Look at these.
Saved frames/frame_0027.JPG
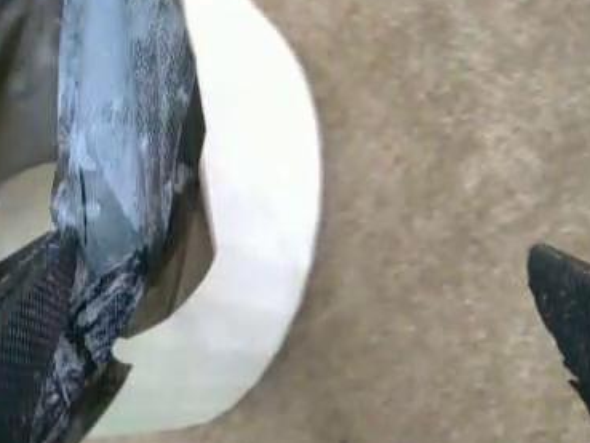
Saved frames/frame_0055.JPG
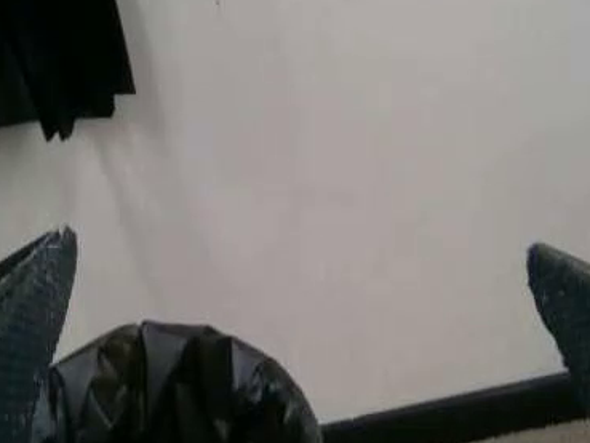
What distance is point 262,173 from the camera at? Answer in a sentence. Seen from the camera, point 262,173 lies at a depth of 21.8 in.
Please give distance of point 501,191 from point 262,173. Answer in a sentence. Point 262,173 lies at a distance from point 501,191 of about 9.9 in.
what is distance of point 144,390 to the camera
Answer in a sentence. The image puts point 144,390 at a depth of 14.7 in.
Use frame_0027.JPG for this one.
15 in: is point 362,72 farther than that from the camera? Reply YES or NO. NO
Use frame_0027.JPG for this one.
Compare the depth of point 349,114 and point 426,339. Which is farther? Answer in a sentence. Comparing point 426,339 and point 349,114, the more distant object is point 349,114.
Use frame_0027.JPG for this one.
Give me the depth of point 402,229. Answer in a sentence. In camera coordinates, point 402,229 has a depth of 11.0 in.
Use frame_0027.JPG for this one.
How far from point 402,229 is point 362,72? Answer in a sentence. The distance of point 362,72 from point 402,229 is about 3.0 in.
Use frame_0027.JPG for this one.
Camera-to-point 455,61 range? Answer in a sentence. Looking through the camera, point 455,61 is about 10.9 in away.
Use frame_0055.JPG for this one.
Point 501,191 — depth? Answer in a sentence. The camera sees point 501,191 at a depth of 22.7 in.
